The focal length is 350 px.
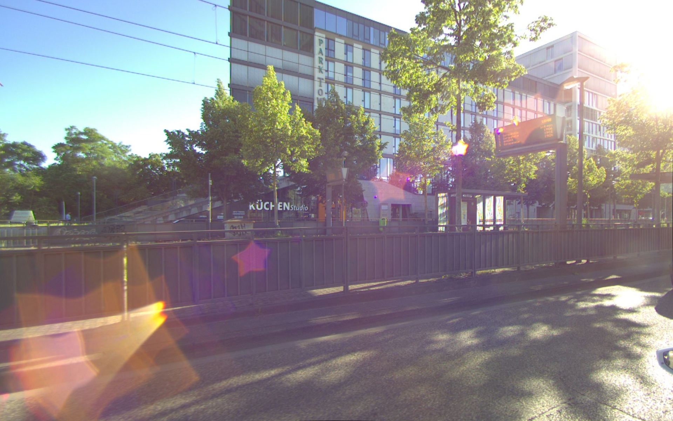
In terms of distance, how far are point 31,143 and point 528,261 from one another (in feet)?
229

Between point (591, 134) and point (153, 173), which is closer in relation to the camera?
point (153, 173)

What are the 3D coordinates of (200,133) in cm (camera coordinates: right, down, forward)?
(-1073, -593, 2671)

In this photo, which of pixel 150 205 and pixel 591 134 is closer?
pixel 150 205

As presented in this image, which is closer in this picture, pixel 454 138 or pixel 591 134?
pixel 454 138

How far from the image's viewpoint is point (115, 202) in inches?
2437

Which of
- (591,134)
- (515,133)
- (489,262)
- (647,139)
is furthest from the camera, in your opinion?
(591,134)

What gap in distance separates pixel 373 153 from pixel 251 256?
2799 centimetres

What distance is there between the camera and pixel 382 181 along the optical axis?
51.1m

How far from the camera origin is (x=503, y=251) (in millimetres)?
7022

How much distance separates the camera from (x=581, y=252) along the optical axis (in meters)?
8.63

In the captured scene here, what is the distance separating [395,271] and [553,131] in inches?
227

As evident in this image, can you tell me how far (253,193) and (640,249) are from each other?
81.6ft

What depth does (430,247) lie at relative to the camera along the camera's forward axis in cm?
611

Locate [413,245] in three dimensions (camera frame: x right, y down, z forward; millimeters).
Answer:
(1276, 534, 5897)

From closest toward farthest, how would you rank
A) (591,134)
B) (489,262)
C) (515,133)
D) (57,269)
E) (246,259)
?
(57,269) < (246,259) < (489,262) < (515,133) < (591,134)

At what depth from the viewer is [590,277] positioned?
7490mm

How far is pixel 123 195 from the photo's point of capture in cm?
5669

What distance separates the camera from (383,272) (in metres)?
5.58

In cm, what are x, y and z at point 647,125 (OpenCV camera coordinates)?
(1060, -288, 1185)

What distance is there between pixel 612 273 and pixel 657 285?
881 millimetres

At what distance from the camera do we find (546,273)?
7560 mm

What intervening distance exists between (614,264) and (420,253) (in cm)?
671
